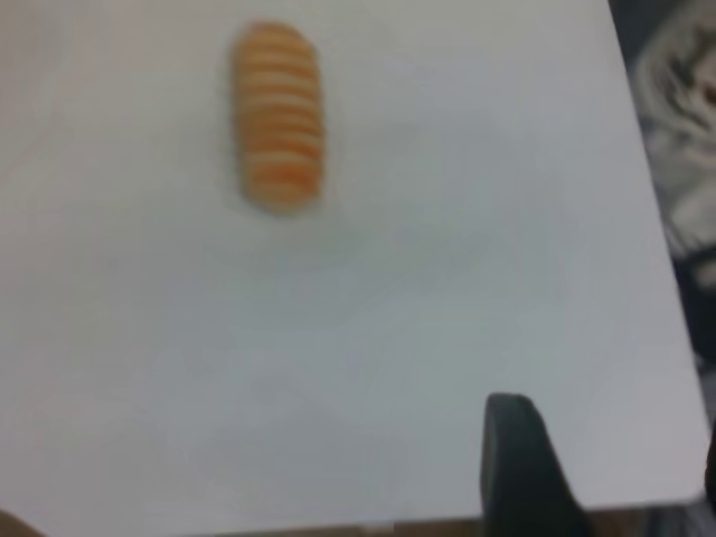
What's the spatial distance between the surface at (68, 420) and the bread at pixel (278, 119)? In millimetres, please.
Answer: 232 mm
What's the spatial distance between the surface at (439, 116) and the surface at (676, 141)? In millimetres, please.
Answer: 248 mm
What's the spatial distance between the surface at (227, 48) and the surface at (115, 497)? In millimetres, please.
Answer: 331 mm
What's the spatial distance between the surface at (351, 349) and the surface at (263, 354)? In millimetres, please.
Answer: 57 mm
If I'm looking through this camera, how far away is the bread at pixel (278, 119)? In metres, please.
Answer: 0.46 m
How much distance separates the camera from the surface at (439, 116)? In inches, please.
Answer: 21 in
